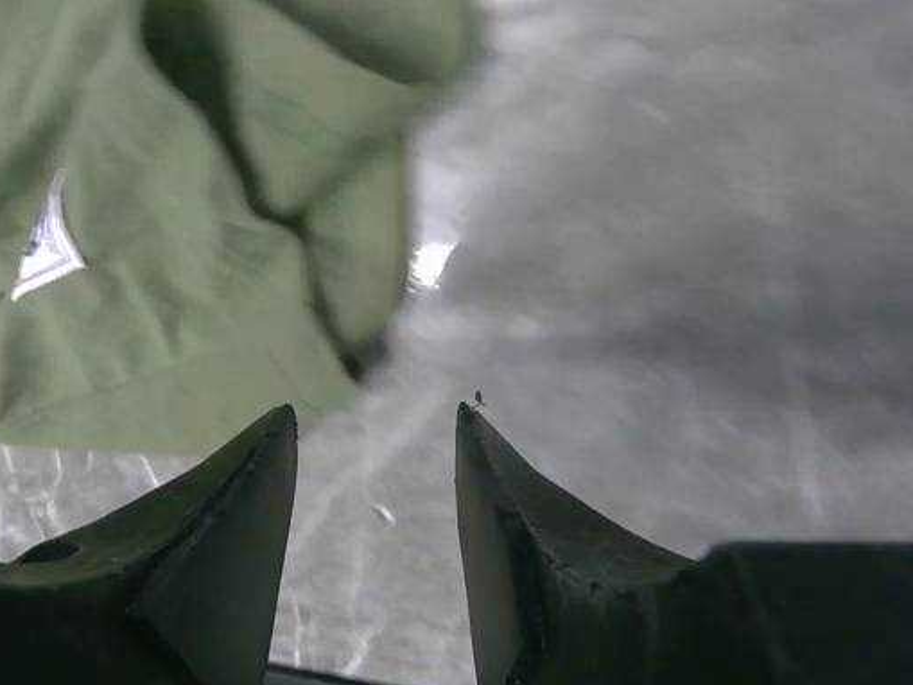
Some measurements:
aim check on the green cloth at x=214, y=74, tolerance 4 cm no
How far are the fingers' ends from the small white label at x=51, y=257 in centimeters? 10.7 cm
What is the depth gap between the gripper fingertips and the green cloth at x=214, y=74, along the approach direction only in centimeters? 6.8 cm
